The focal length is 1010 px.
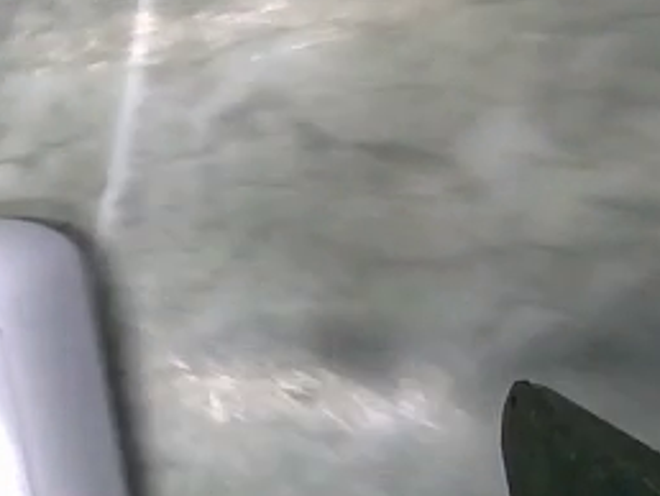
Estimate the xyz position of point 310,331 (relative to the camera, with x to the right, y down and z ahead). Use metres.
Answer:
(-0.004, 0.015, 0.184)

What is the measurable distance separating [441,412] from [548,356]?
0.071 feet

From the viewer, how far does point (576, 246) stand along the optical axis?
16.5 centimetres

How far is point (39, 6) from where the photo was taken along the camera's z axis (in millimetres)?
193

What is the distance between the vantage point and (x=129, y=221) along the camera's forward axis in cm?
19.4

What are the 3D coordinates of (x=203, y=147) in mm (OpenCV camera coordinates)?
(-24, -19, 186)

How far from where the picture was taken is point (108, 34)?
189 millimetres

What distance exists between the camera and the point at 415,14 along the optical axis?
0.550 feet

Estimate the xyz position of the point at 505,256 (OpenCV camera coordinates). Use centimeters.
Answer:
(2.9, 0.2, 16.9)

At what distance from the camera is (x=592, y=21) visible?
158mm

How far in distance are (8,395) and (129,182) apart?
4.7cm

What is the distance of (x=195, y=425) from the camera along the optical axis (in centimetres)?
19.7

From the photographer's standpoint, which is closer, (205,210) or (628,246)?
(628,246)

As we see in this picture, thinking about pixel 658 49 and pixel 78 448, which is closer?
pixel 658 49

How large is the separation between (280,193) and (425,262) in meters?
0.029

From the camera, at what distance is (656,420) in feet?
0.543

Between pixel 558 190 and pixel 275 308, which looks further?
pixel 275 308

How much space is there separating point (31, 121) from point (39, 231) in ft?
0.074

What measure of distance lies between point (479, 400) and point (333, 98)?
2.27 inches

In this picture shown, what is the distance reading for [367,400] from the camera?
18.3cm
